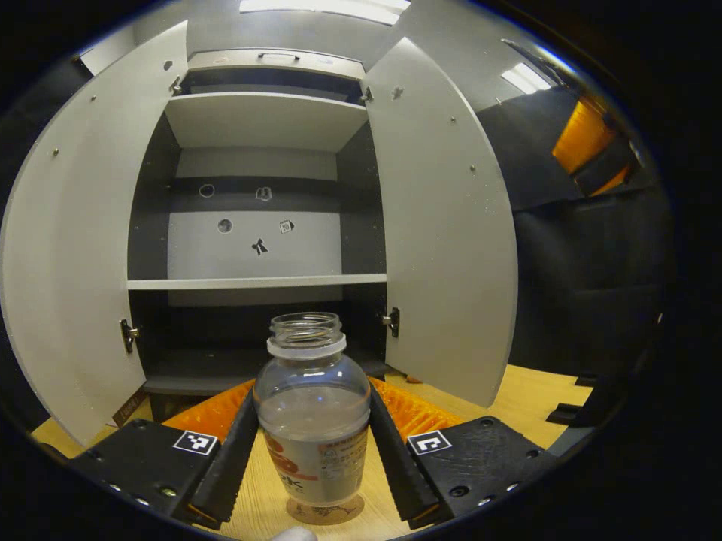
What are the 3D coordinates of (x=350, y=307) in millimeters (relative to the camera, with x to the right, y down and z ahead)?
(-25, 107, 613)

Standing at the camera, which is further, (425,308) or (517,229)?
(517,229)

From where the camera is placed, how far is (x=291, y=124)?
486 mm

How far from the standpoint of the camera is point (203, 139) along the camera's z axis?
0.452 meters

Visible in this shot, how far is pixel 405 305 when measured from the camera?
0.406 meters

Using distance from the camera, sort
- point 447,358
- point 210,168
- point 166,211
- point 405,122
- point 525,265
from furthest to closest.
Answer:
point 525,265
point 210,168
point 166,211
point 405,122
point 447,358

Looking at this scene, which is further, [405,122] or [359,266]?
[359,266]

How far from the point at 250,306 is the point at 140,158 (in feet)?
1.530

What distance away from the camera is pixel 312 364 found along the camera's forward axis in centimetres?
9.9

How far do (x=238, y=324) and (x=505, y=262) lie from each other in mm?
585

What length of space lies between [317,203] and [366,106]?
0.343 meters

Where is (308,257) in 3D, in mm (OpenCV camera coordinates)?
(-143, -41, 657)

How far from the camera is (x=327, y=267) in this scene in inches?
26.96

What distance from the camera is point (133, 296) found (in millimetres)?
255

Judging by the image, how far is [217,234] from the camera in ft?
1.766

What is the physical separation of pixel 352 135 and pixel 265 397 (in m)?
0.687

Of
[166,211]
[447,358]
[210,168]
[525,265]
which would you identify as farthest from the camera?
[525,265]

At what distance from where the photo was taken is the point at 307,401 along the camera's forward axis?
90 millimetres

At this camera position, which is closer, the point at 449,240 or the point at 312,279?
the point at 449,240

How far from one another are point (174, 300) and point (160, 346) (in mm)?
145

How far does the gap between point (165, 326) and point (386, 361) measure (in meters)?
0.502

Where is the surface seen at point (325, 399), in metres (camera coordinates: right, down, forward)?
(-0.013, 0.064, 0.092)

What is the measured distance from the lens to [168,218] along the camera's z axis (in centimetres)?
46.2
